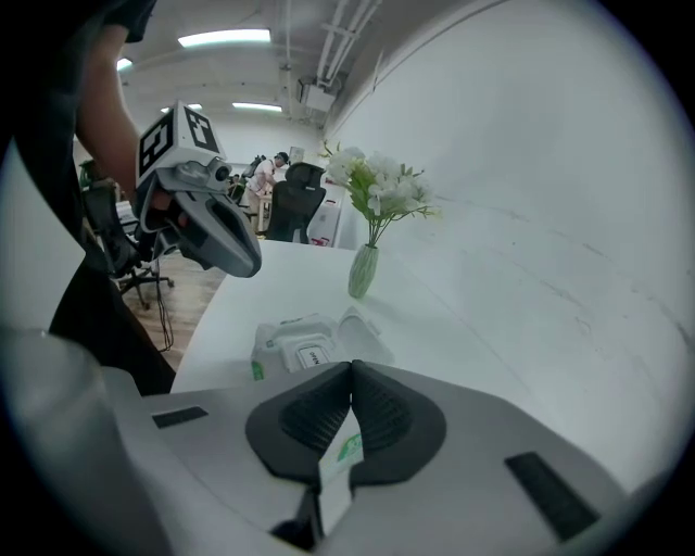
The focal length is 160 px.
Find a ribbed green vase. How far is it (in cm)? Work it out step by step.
Pixel: (363, 269)
Edges: (354, 296), (371, 247)
Span in pixels = sqrt((371 - 354)^2 + (296 - 247)^2) = 52 px
Actual span: about 12.7 cm
Distance from the camera = focal length * actual span / span in pixels = 160 * 12.7 / 52 = 39.1 cm
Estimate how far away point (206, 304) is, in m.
1.244
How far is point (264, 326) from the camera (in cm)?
21.4
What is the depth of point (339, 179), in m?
0.247
